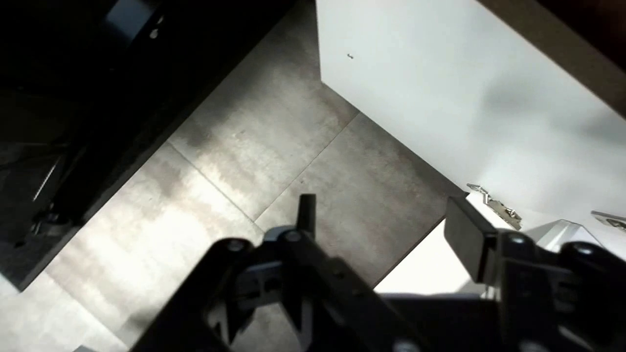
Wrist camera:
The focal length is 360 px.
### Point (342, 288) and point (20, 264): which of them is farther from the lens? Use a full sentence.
For point (342, 288) versus point (20, 264), the deeper object is point (20, 264).

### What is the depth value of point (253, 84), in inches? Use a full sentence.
Point (253, 84) sits 34.6 in from the camera.

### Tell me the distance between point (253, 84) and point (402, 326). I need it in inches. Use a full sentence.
From point (253, 84) to point (402, 326) it is 34.0 in.

